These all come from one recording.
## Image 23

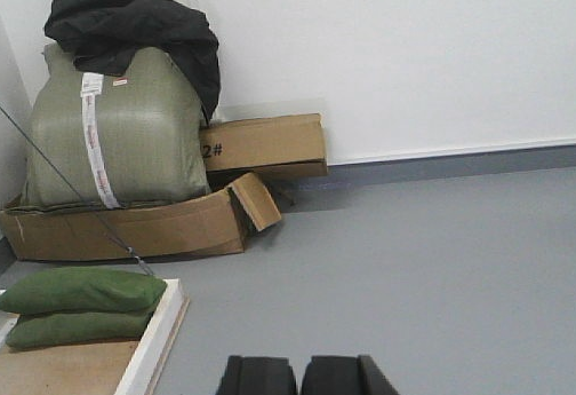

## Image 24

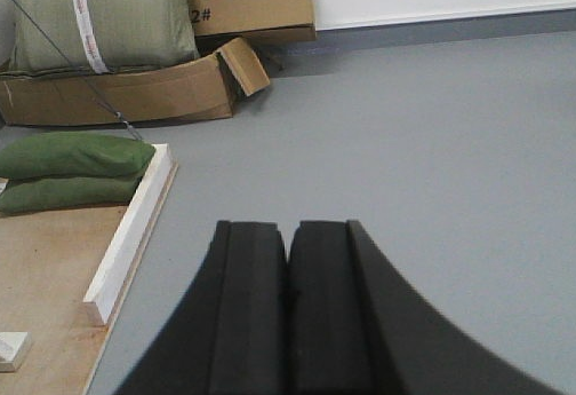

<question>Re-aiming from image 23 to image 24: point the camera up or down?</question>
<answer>Down.</answer>
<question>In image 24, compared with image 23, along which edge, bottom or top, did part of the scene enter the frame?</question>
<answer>Bottom.</answer>
